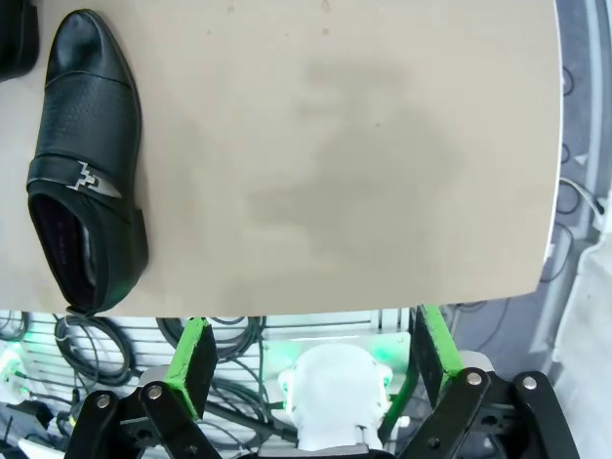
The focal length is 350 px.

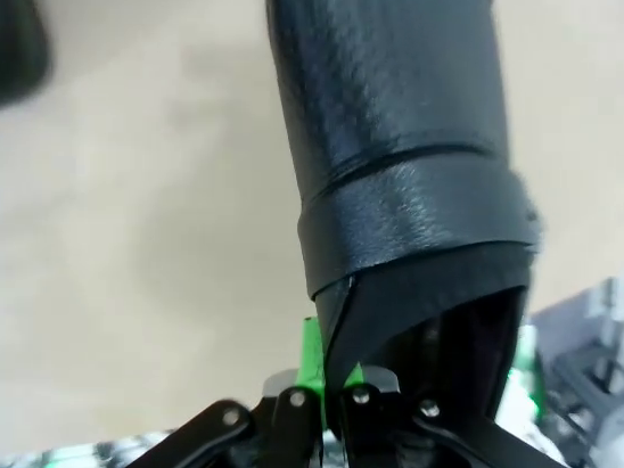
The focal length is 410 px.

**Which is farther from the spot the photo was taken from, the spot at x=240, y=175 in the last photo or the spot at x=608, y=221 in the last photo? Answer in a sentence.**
Comparing how far the spot at x=240, y=175 in the last photo and the spot at x=608, y=221 in the last photo are from the camera, the farther is the spot at x=608, y=221 in the last photo.

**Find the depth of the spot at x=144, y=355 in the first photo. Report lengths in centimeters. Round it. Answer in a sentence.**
The estimated depth of the spot at x=144, y=355 in the first photo from the camera is 58 cm.

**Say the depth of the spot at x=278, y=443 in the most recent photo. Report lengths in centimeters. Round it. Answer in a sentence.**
The spot at x=278, y=443 in the most recent photo is at a depth of 9 cm.

